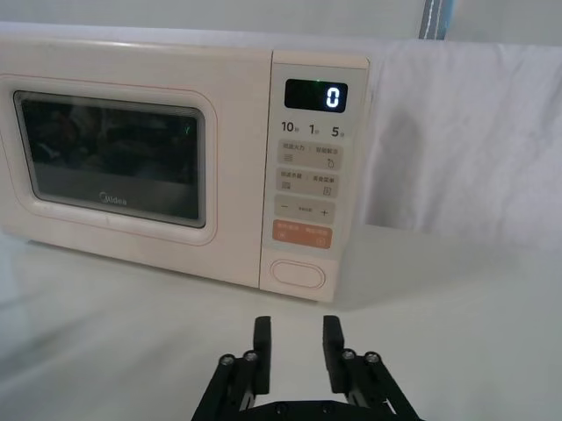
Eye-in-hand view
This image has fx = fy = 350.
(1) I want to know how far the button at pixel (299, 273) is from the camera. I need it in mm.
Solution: It's roughly 359 mm from the lens.
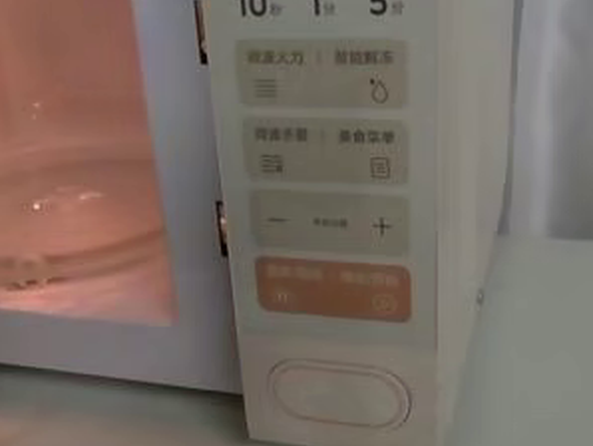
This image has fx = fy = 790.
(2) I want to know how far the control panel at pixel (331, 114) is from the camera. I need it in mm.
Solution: It's roughly 263 mm from the lens.
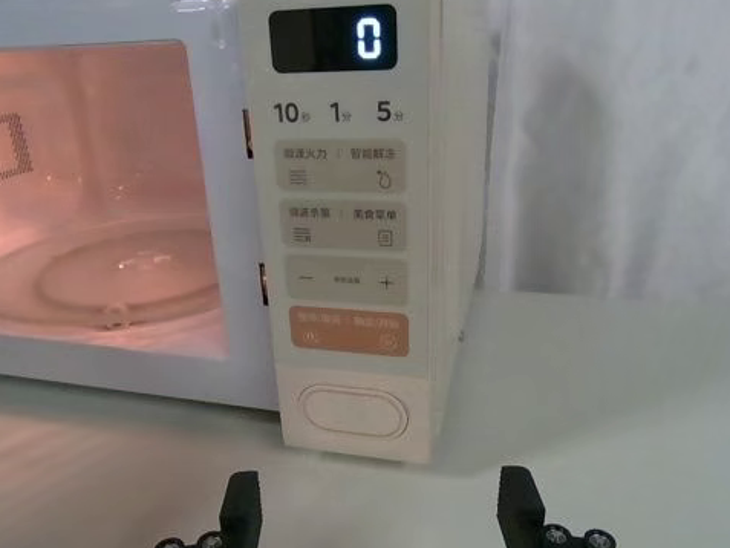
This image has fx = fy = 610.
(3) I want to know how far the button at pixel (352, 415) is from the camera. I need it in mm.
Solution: It's roughly 309 mm from the lens.
